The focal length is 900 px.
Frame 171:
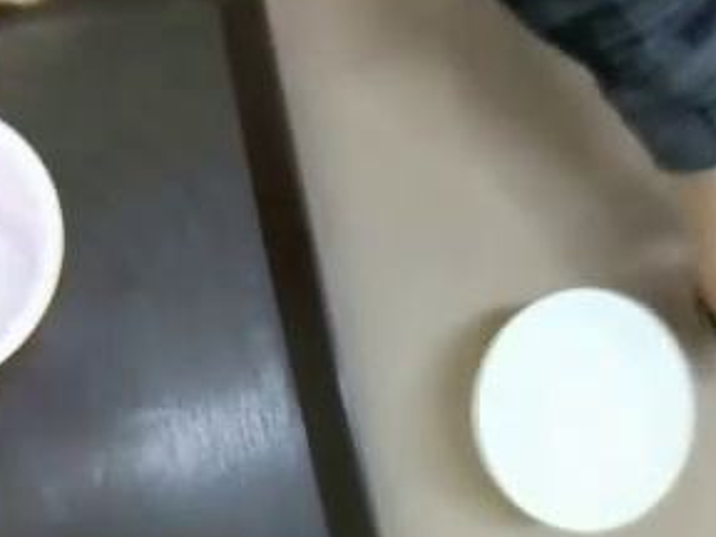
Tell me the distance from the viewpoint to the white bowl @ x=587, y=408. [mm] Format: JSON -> {"answer_mm": 407}
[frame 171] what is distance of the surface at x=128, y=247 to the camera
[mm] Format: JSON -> {"answer_mm": 408}
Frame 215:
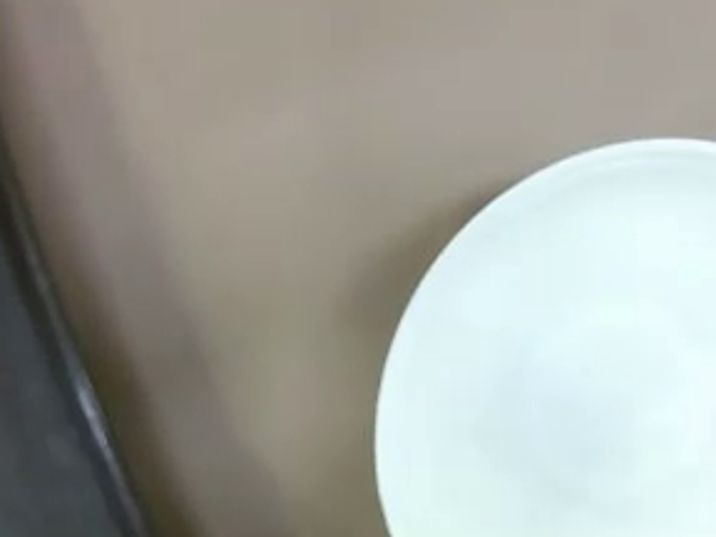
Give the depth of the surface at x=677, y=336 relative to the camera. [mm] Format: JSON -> {"answer_mm": 161}
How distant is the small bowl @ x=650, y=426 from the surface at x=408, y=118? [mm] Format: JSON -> {"answer_mm": 91}
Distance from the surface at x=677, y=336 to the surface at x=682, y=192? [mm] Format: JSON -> {"answer_mm": 27}
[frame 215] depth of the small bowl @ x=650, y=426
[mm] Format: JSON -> {"answer_mm": 161}
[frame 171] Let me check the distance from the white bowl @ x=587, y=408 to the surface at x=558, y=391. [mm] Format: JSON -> {"answer_mm": 18}
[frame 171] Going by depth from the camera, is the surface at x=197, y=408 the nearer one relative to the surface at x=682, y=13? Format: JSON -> {"answer": false}
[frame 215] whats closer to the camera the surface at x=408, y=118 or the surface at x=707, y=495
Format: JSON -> {"answer": "surface at x=707, y=495"}
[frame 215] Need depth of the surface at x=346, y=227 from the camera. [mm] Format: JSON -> {"answer_mm": 209}
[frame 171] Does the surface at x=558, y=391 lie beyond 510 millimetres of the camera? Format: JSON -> {"answer": false}
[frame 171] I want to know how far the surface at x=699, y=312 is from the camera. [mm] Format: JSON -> {"answer_mm": 481}
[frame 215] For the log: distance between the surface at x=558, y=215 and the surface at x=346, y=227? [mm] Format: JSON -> {"answer_mm": 64}
